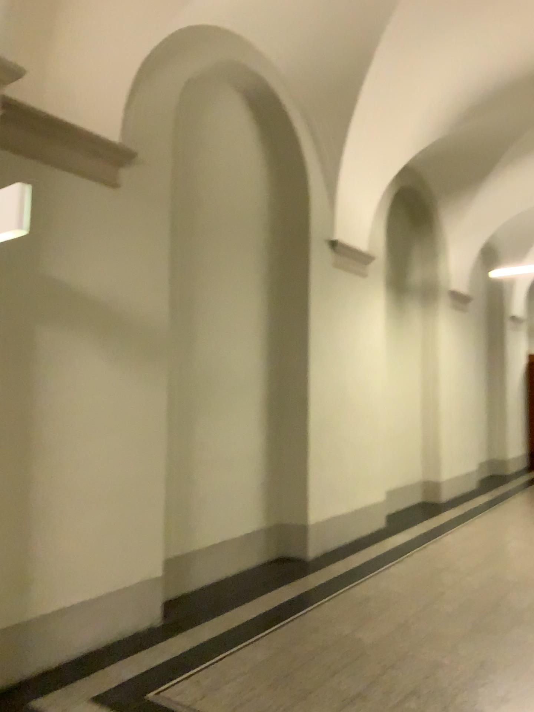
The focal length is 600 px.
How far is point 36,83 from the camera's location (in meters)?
3.31

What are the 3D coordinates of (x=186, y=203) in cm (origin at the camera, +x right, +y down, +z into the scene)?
(-64, -119, 473)

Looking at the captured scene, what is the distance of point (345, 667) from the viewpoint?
10.9 ft

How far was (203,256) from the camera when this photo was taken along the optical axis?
4812 mm

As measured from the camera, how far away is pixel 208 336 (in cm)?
485

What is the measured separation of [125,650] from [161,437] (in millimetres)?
1303

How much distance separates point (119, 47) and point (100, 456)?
8.34 feet

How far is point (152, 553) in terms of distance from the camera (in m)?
3.93

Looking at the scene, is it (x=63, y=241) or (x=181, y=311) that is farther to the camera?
(x=181, y=311)

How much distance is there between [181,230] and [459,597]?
11.4 feet

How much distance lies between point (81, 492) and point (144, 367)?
2.93 feet

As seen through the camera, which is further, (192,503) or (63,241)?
(192,503)

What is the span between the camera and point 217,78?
16.2 feet

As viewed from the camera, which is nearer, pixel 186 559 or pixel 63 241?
pixel 63 241

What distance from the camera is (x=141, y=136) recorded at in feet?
13.0

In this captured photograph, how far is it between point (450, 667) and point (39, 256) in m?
3.23

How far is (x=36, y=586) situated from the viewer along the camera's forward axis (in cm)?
324

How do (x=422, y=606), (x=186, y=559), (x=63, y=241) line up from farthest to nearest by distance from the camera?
1. (x=186, y=559)
2. (x=422, y=606)
3. (x=63, y=241)

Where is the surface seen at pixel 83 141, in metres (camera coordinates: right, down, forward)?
(-1.09, -1.25, 3.54)

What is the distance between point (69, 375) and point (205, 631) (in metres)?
1.81

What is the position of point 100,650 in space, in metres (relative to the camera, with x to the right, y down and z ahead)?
(-0.98, 1.73, 3.49)

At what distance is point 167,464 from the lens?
443cm

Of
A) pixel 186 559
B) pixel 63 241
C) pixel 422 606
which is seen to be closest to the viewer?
pixel 63 241
